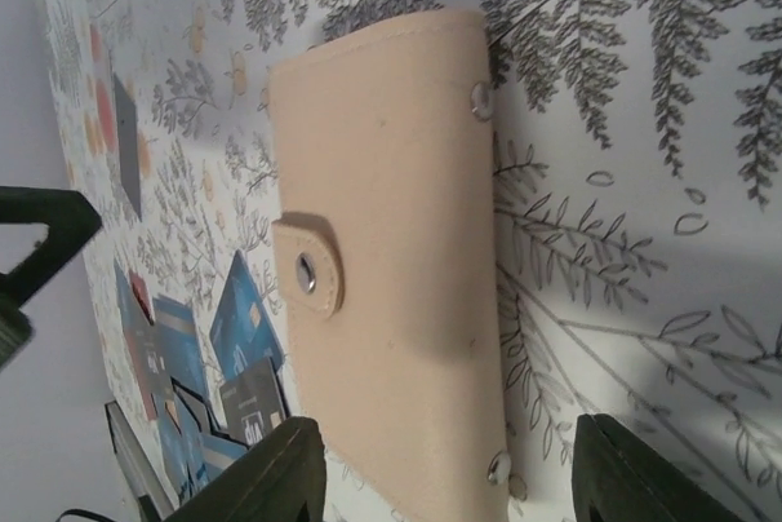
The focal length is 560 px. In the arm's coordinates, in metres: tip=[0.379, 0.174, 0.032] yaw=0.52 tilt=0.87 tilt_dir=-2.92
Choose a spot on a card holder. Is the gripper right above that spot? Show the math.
Card holder: at (392, 268)
Spot straight below the gripper: (549, 398)
Error right in the picture ≈ -0.025 m
Error up in the picture ≈ 0.026 m
Picture right, in the arm's axes = (cos(yaw), sin(yaw)) = (cos(0.52), sin(0.52)) = (0.868, 0.497)
Picture up, in the arm's axes = (-sin(yaw), cos(yaw)) = (-0.497, 0.868)
Move = error right × picture right + error up × picture up = -0.025 × (0.868, 0.497) + 0.026 × (-0.497, 0.868) = (-0.035, 0.010) m
Goal = tip + move = (0.379, 0.174) + (-0.035, 0.010) = (0.344, 0.184) m
Distance to move = √((-0.035)² + 0.010²) = 0.036 m
Lined up (within 0.02 m)? 0.036 ≥ 0.02, so no
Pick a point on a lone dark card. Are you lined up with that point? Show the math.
Lone dark card: at (125, 145)
Spot straight below the gripper: (549, 398)
Error right in the picture ≈ -0.360 m
Error up in the picture ≈ 0.045 m
Picture right, in the arm's axes = (cos(yaw), sin(yaw)) = (cos(0.52), sin(0.52)) = (0.868, 0.497)
Picture up, in the arm's axes = (-sin(yaw), cos(yaw)) = (-0.497, 0.868)
Move = error right × picture right + error up × picture up = -0.360 × (0.868, 0.497) + 0.045 × (-0.497, 0.868) = (-0.335, -0.140) m
Goal = tip + move = (0.379, 0.174) + (-0.335, -0.140) = (0.044, 0.034) m
Distance to move = √((-0.335)² + (-0.140)²) = 0.363 m
Lined up (within 0.02 m)? 0.363 ≥ 0.02, so no
